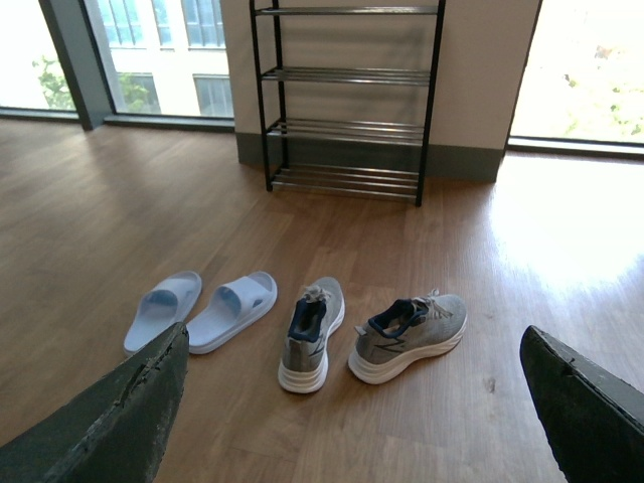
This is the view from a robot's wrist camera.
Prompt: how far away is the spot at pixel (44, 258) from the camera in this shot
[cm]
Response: 103 centimeters.

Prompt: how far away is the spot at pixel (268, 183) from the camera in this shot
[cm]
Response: 135 centimeters.

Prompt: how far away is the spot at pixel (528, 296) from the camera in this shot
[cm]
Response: 87 centimeters.

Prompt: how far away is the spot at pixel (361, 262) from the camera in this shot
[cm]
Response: 99 centimeters.

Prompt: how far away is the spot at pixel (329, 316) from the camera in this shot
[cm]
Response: 75 centimeters.

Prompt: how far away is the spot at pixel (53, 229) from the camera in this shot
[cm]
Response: 116 centimeters.

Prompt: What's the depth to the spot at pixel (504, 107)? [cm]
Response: 122 centimeters.

